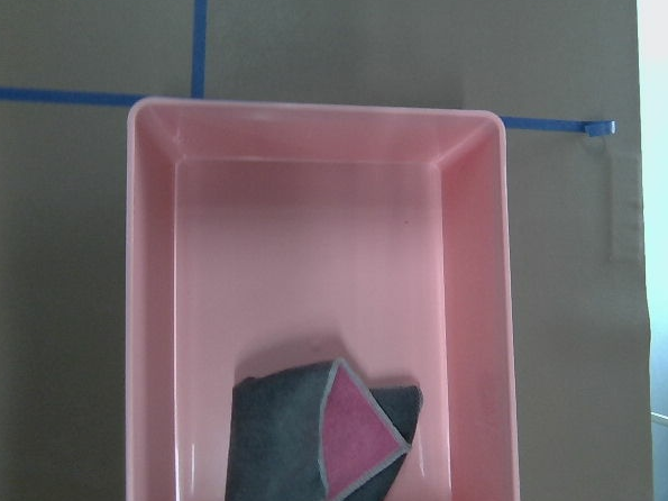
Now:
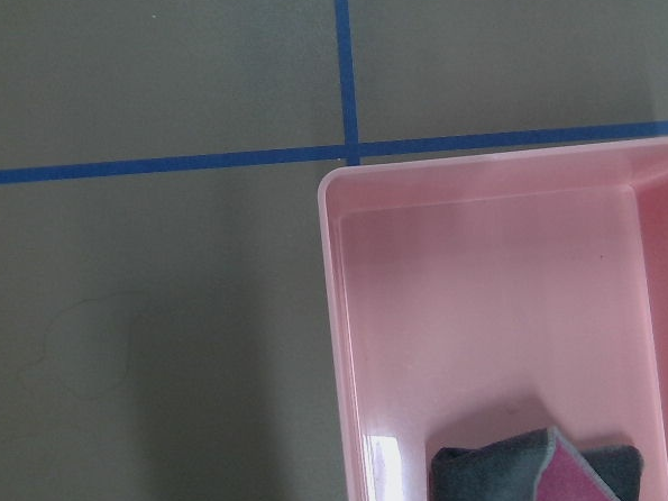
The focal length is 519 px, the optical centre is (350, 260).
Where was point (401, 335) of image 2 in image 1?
[222, 273]
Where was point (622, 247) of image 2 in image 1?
[426, 217]
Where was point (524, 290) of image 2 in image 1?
[338, 244]
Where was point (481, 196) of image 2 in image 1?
[307, 157]
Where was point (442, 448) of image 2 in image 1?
[247, 377]
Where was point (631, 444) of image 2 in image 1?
[416, 385]
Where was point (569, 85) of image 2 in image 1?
[395, 74]
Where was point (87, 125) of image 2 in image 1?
out of view
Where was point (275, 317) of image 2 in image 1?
[106, 245]
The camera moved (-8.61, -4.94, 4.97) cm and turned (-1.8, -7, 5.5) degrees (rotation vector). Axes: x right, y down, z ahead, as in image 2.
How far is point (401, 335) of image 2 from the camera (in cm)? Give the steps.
Same point in image 1: (222, 273)
Lens distortion: small
With the camera's turn undone = (222, 273) rotated by (1.8, 7, -5.5) degrees = (289, 266)
Parallax in x = 289 - 401 = -112 px
Pixels from centre = 289 - 350 = -61 px
Depth = (focal length × move right - pixels from centre × move ahead) / parallax = (519 × (-8.61) - (-61) × 4.97) / (-112) = (-4468.59 - (-303.17)) / (-112) = -4165.42 / (-112) = 37.2 cm
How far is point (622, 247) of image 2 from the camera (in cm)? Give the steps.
Same point in image 1: (426, 217)
Lens distortion: small
With the camera's turn undone = (426, 217) rotated by (1.8, 7, -5.5) degrees = (487, 189)
Parallax in x = 487 - 622 = -135 px
Pixels from centre = 487 - 350 = 137 px
Depth = (focal length × move right - pixels from centre × move ahead) / parallax = (519 × (-8.61) - 137 × 4.97) / (-135) = (-4468.59 - 680.89) / (-135) = -5149.48 / (-135) = 38.1 cm
